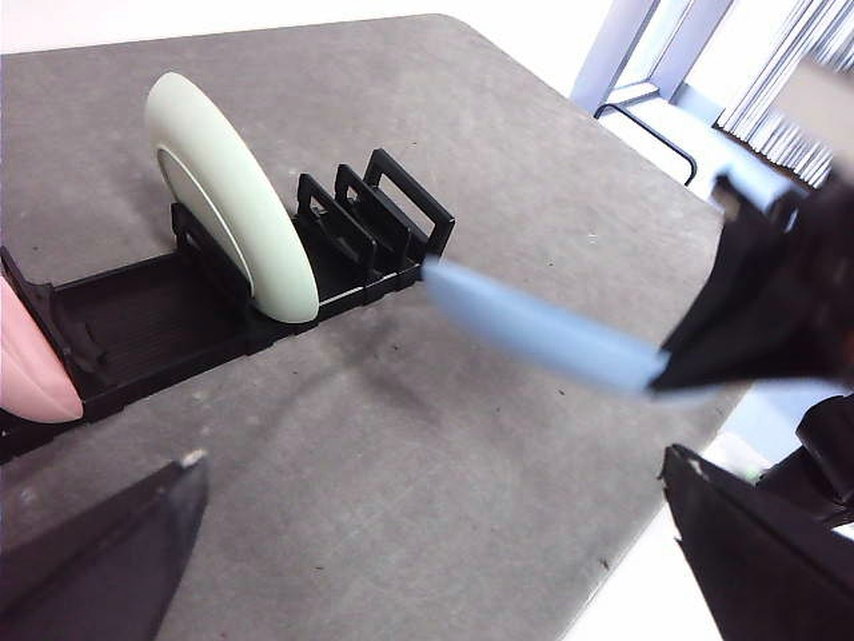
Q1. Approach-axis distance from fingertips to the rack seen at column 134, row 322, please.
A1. About 34.4cm

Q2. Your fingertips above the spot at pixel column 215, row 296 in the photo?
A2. No

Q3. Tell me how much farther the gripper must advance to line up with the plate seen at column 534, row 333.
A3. About 23.1cm

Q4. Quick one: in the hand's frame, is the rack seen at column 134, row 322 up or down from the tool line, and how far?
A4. 9.8cm down

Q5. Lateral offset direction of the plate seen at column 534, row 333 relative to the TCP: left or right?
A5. Right

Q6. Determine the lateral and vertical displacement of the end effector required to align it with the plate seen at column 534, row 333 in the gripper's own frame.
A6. 5.7cm to the right, 6.2cm down

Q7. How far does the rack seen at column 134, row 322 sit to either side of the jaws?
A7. 24.0cm to the left

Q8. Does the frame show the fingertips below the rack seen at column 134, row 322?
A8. Yes

